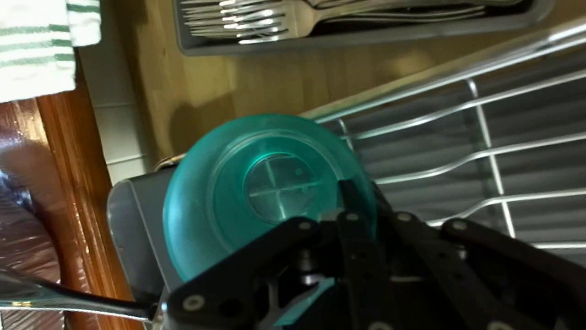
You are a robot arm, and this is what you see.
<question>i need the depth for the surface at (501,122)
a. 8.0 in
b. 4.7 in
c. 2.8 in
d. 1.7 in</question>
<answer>a</answer>
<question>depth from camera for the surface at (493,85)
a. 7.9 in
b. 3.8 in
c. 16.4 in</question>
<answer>a</answer>
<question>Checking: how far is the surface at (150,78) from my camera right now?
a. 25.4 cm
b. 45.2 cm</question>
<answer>b</answer>
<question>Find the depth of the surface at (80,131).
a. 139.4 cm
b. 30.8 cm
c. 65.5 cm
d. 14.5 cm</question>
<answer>b</answer>
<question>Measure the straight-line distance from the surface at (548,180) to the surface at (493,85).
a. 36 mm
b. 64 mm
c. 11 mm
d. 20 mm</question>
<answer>b</answer>
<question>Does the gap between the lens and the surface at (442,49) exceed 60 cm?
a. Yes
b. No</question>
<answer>b</answer>
